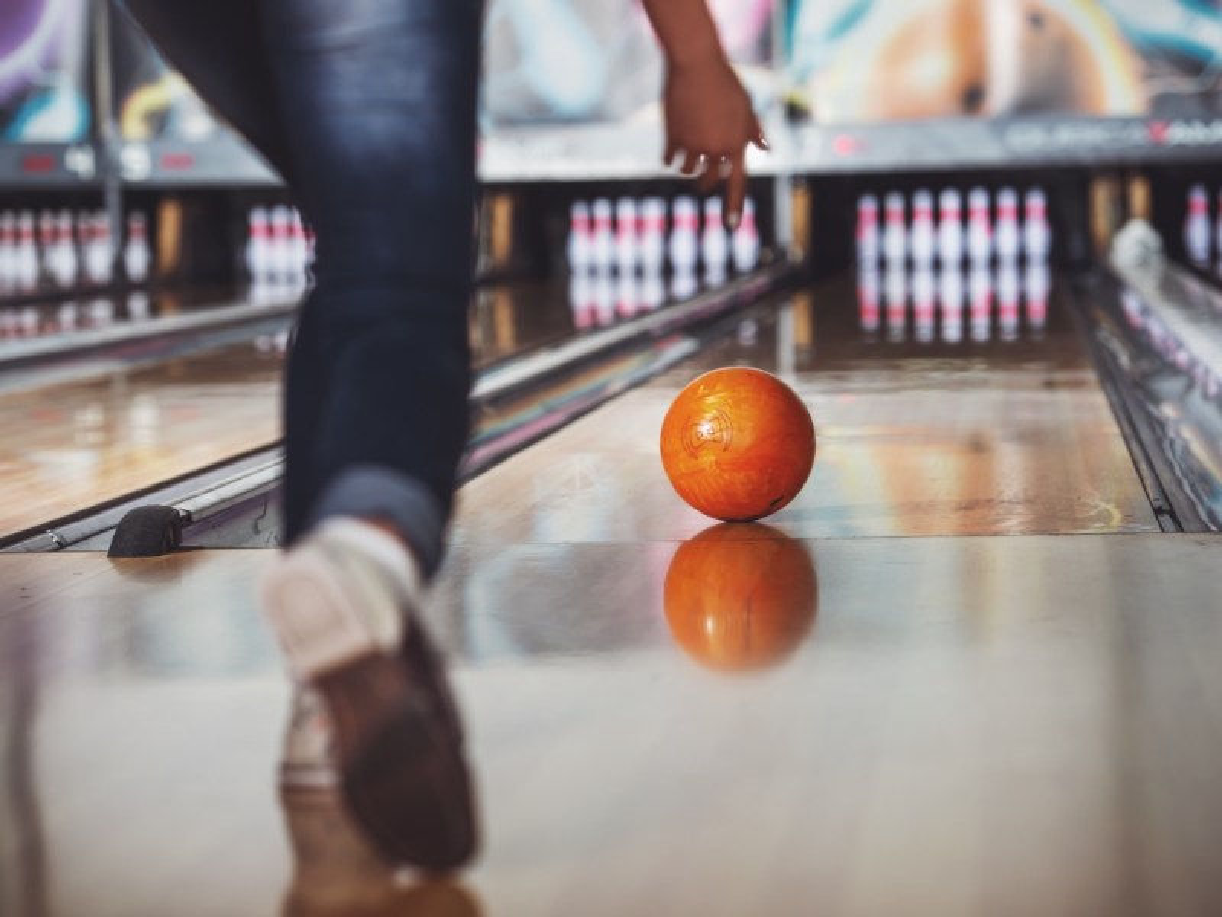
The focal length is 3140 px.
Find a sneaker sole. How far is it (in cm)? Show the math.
Location: (373, 723)
Opposite edges: (284, 558), (455, 867)
Size in the image = sqrt((455 - 284)**2 + (867 - 558)**2) = 353 px
Real size ~ 29.3 cm
Depth = focal length * real size / size in the image = 3140 * 29.3 / 353 = 260.6 cm
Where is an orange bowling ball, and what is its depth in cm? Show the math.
Location: (738, 443)
Opposite edges: (683, 390), (792, 499)
Size in the image = sqrt((792 - 683)**2 + (499 - 390)**2) = 154 px
Real size ~ 20.0 cm
Depth = focal length * real size / size in the image = 3140 * 20.0 / 154 = 407.8 cm
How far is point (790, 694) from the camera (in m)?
3.081
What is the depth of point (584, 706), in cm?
306.0
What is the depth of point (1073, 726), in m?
2.970
